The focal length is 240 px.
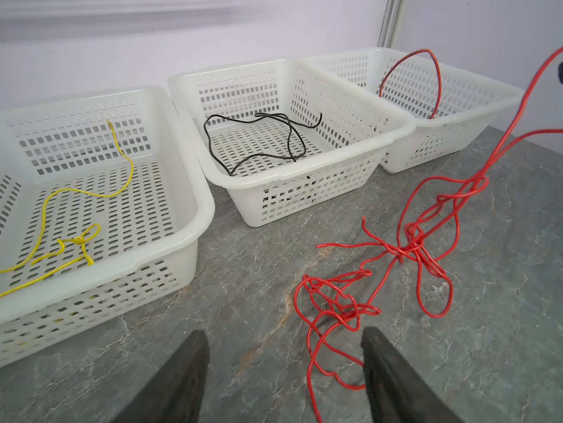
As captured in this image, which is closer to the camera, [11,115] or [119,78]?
[11,115]

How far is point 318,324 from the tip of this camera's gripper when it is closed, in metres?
0.153

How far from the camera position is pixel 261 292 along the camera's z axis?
0.256m

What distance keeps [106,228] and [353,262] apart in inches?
12.34

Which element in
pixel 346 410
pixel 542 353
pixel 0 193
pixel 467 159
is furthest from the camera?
pixel 467 159

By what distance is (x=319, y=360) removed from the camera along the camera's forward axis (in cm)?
21.3

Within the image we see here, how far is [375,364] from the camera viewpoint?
0.083 meters

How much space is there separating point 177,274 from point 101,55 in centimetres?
42.7

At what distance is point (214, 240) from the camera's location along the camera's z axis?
0.991 ft

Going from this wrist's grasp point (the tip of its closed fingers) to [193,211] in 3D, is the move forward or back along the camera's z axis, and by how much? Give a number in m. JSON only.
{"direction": "forward", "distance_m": 0.116}

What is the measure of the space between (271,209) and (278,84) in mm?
337

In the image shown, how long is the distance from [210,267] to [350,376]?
0.173 meters

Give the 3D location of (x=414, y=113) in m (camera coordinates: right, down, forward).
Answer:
(0.296, -0.204, 0.530)

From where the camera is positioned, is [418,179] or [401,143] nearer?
[401,143]

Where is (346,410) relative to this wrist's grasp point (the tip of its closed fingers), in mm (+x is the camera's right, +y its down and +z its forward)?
(52, 96, 95)

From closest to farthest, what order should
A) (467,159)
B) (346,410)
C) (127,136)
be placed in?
(346,410) < (127,136) < (467,159)

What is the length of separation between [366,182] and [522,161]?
1.003ft

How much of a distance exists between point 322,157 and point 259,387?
0.656ft

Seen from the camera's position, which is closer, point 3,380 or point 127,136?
point 3,380

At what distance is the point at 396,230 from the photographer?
1.038ft

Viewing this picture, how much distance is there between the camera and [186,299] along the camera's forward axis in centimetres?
24.9

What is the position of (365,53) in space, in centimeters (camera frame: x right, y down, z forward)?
(20.1, -35.5, 57.0)

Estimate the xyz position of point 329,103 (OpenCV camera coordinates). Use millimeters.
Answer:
(84, -177, 415)

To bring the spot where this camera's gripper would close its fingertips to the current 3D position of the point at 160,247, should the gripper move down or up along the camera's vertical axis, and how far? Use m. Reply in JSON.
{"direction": "up", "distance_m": 0.027}

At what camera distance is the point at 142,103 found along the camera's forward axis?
388 mm

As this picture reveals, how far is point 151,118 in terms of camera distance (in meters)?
0.402

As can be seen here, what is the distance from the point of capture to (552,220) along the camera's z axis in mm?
332
